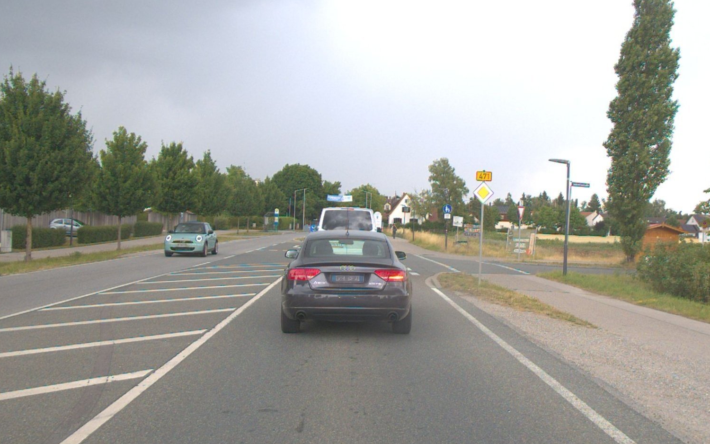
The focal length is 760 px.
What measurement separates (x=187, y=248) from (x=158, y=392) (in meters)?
26.5

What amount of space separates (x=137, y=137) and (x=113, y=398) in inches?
1592

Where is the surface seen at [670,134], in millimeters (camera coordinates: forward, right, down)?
(39142, 16261, -4327)

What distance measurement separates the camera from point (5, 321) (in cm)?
1177

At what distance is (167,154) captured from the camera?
5618 cm

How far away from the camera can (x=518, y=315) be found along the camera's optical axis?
13700mm

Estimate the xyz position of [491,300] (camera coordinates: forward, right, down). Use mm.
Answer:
(16212, 2895, 1588)

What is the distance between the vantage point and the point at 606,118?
134 feet

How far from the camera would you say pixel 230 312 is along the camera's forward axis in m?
12.9

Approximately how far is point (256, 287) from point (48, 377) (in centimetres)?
1075

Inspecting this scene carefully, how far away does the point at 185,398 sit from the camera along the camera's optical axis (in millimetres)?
6683

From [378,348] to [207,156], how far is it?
61.0 metres

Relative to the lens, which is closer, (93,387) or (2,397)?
(2,397)

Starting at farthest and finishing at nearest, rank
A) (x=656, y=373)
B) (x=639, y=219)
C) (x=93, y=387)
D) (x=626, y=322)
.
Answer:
(x=639, y=219), (x=626, y=322), (x=656, y=373), (x=93, y=387)

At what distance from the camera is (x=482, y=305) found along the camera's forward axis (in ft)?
50.2

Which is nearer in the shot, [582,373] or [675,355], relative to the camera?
[582,373]

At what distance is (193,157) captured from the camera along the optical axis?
57.2 metres

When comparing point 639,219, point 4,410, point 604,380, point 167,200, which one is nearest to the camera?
point 4,410

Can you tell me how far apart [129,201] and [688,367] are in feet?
125

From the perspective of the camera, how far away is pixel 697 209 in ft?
84.2

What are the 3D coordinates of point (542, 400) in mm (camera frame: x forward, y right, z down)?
(6677, 1648, 1498)

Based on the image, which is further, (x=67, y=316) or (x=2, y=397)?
(x=67, y=316)

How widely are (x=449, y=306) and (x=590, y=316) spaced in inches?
117
